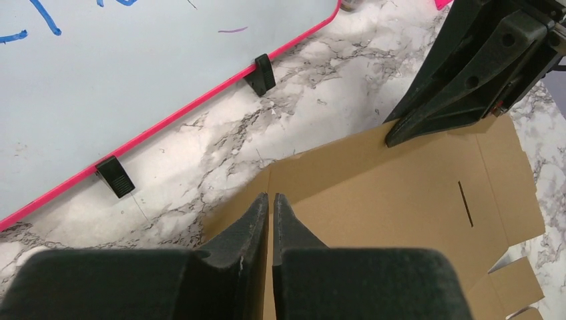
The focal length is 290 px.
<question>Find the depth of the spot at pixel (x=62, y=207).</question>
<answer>19.8 cm</answer>
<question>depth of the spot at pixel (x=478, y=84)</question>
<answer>19.7 cm</answer>
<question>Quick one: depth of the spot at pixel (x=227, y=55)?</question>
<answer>23.3 cm</answer>
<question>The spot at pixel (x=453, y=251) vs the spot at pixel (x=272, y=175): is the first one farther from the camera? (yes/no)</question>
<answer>yes</answer>
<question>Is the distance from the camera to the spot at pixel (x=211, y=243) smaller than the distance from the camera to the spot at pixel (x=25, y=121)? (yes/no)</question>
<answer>yes</answer>
